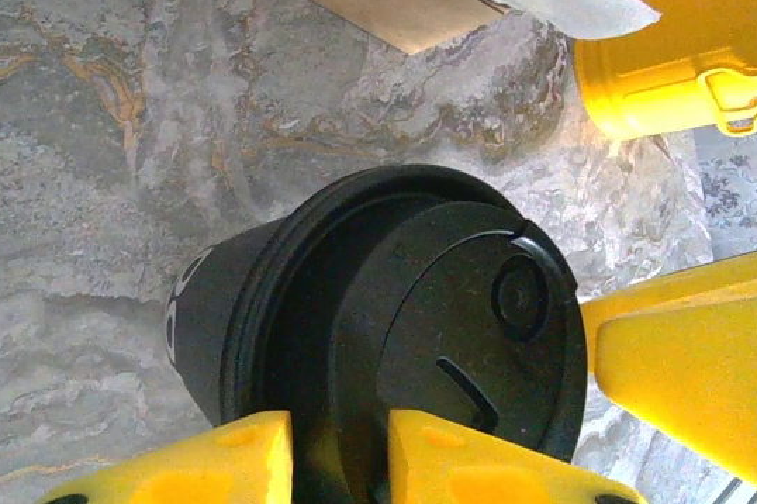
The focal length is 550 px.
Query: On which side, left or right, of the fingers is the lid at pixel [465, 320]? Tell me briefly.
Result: Pretty sure it's right.
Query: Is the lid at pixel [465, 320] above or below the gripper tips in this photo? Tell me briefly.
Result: The lid at pixel [465, 320] appears above the gripper tips in the photo.
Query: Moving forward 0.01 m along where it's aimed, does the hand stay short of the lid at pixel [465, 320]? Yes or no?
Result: Yes
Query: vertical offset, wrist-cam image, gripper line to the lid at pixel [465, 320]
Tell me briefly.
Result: Around 0.010 m up, I think.
